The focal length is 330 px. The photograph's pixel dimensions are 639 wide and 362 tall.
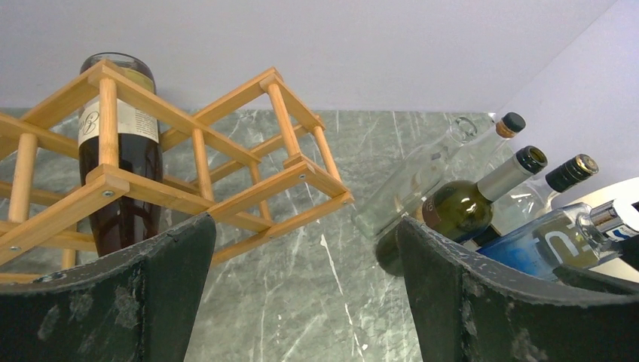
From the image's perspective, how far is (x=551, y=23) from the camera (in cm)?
67.5

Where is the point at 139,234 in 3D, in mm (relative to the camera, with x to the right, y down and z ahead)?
(-165, 48, 297)

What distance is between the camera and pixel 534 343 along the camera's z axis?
2.25 inches

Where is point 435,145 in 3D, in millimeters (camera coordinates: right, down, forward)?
(144, -47, 402)

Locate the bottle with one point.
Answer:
(124, 158)

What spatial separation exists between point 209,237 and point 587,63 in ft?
3.037

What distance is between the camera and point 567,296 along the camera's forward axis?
0.062 metres

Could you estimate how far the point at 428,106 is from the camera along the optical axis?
807mm

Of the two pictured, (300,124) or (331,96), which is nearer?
(300,124)

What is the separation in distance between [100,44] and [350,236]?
46.6 cm

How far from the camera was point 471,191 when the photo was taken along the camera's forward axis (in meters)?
0.383

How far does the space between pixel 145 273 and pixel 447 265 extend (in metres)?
0.085

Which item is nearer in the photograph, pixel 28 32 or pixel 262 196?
pixel 262 196

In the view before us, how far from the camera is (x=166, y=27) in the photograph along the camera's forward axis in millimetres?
456

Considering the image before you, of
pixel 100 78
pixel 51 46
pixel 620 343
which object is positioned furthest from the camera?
pixel 51 46

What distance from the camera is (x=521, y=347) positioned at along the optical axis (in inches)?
2.37

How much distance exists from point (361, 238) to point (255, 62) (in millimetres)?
349

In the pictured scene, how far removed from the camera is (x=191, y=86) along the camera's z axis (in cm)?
55.3
